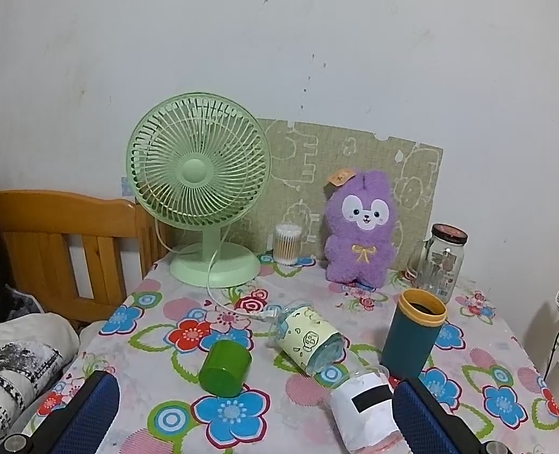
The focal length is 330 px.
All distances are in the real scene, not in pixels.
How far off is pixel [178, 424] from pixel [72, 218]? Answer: Straight line: 607 millimeters.
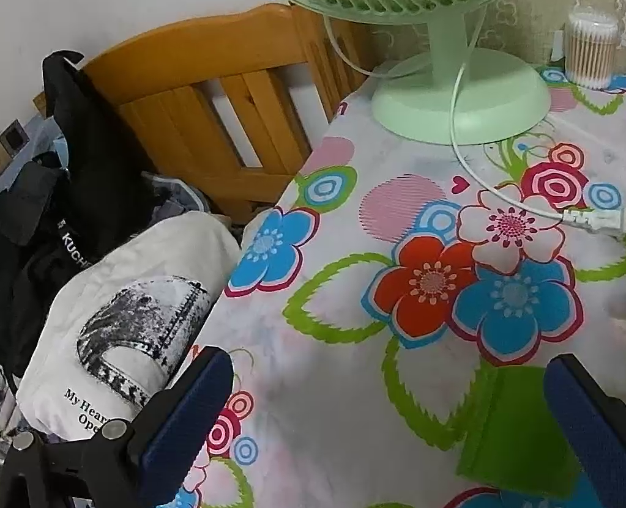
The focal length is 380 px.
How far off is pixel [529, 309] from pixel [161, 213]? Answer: Straight line: 742 millimeters.
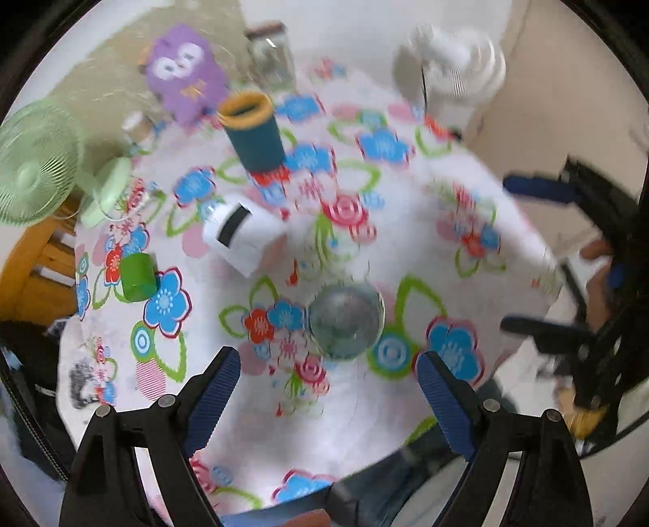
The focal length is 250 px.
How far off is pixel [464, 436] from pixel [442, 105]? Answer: Straight line: 1288 millimeters.
